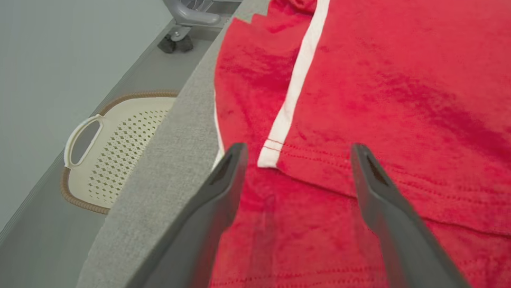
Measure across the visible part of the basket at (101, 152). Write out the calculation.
Real size ≈ 23.7 cm
Edge pixels: (71, 203), (137, 93)
Apparent size = √((137 − 71)² + (203 − 93)²) = 128 px
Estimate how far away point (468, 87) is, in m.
0.122
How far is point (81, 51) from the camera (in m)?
0.572
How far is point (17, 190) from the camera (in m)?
0.528
